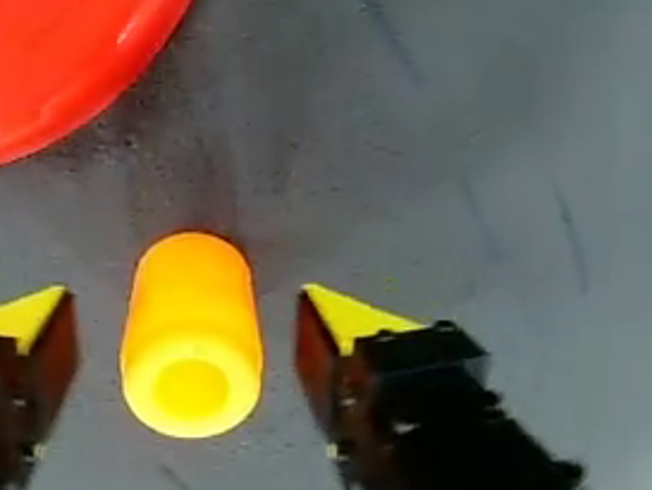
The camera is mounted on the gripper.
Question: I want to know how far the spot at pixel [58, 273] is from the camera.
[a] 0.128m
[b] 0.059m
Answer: [a] 0.128m

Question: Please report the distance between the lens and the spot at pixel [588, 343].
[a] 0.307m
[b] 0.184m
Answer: [b] 0.184m

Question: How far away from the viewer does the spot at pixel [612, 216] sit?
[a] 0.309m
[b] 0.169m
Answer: [b] 0.169m

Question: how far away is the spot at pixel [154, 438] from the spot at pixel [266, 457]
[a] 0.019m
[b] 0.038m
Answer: [b] 0.038m

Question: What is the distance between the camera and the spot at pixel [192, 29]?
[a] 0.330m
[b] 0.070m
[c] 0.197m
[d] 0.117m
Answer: [d] 0.117m

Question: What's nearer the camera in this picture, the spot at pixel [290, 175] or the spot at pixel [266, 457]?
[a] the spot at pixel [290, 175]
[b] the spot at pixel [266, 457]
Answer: [a] the spot at pixel [290, 175]

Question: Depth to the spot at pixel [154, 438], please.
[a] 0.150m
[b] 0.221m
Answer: [a] 0.150m

